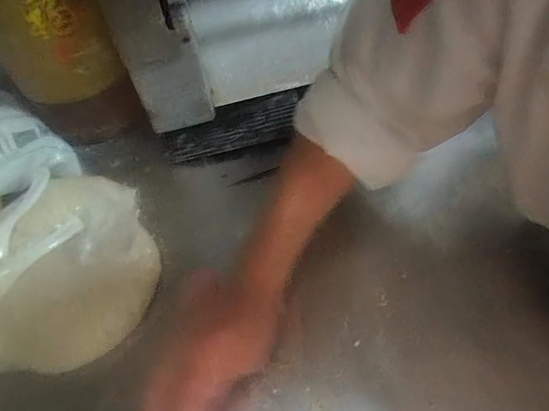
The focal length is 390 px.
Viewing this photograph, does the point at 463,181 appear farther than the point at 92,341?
Yes

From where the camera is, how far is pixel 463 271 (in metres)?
0.456

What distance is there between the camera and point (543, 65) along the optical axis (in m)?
0.204

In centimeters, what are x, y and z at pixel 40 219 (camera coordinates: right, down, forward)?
(-25.1, 1.5, 41.1)

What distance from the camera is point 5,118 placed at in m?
0.482

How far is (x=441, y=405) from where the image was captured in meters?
0.343

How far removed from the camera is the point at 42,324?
36.3 centimetres

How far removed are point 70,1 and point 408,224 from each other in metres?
0.438

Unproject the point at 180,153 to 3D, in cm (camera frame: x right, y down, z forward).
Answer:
(-12.5, -7.0, 51.6)

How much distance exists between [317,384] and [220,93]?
36.1 cm

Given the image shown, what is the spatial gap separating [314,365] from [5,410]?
0.295m

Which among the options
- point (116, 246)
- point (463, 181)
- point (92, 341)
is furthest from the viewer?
point (463, 181)

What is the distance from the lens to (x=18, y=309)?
364 millimetres

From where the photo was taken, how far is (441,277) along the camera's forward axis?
0.461 meters

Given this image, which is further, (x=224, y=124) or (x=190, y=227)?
(x=224, y=124)

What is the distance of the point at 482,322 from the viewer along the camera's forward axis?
0.437 m

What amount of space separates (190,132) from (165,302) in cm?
23.4

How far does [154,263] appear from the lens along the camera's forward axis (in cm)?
40.6

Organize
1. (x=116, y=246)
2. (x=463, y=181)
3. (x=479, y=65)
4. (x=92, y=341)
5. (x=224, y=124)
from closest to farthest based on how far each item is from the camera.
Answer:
1. (x=479, y=65)
2. (x=92, y=341)
3. (x=116, y=246)
4. (x=463, y=181)
5. (x=224, y=124)

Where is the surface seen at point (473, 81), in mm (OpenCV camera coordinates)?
(125, -78, 247)

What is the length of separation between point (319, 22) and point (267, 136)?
17.5 centimetres

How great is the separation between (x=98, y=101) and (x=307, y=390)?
16.36 inches

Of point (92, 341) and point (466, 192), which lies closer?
point (92, 341)
